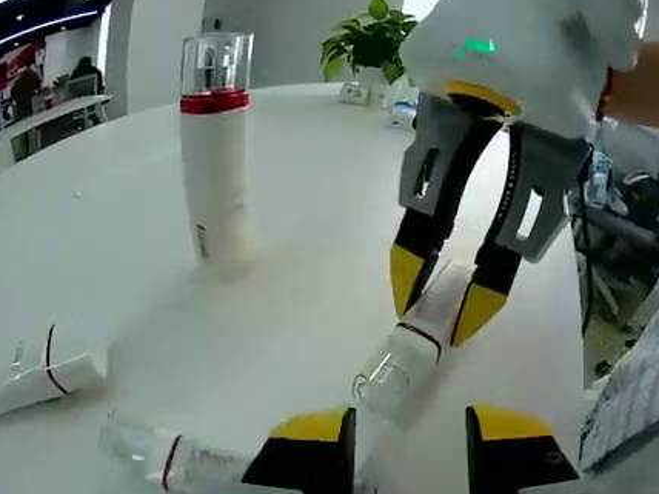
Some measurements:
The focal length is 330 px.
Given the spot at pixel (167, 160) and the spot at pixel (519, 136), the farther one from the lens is the spot at pixel (167, 160).
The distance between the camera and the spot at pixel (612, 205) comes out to 109.9 centimeters.
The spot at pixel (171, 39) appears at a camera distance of 203.8 centimeters.
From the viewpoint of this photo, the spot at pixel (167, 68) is 216.4 centimeters away.
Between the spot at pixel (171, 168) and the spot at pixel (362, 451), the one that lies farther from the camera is the spot at pixel (171, 168).
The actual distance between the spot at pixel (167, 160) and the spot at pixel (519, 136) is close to 47.3 centimeters.
